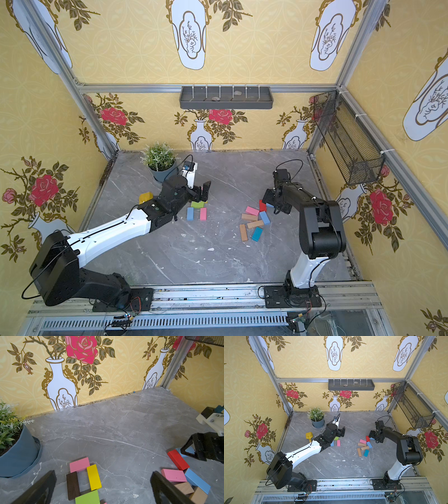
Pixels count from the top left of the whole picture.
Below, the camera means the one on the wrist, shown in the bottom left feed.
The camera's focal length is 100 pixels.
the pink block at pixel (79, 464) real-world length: 0.060 m
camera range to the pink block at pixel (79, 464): 0.304 m
